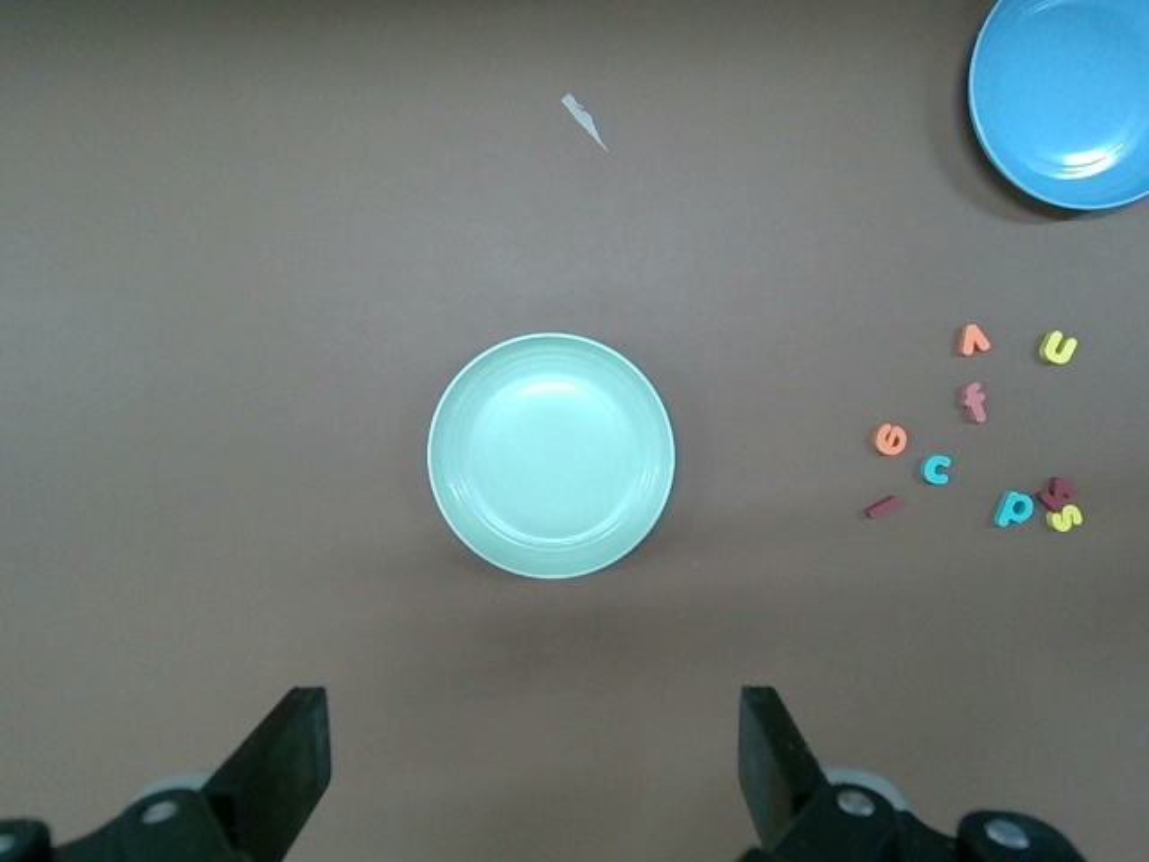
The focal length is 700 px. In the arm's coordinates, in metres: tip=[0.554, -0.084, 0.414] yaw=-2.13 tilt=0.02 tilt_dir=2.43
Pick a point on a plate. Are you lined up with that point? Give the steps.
Plate: at (552, 440)
Spot straight below the gripper: (569, 459)
Offset right in the picture ≈ -0.015 m
Offset up in the picture ≈ 0.016 m
Picture right, in the arm's axes = (cos(yaw), sin(yaw)) = (cos(-2.13), sin(-2.13)) = (-0.531, -0.848)
Picture up, in the arm's axes = (-sin(yaw), cos(yaw)) = (0.848, -0.531)
Move = offset right * picture right + offset up * picture up = -0.015 * (-0.531, -0.848) + 0.016 * (0.848, -0.531) = (0.022, 0.004) m
Target = tip + move = (0.554, -0.084) + (0.022, 0.004) = (0.576, -0.080) m
Length of the move = sqrt(0.022^2 + 0.004^2) = 0.022 m
Lined up (within 0.02 m)? 0.022 >= 0.02, so no
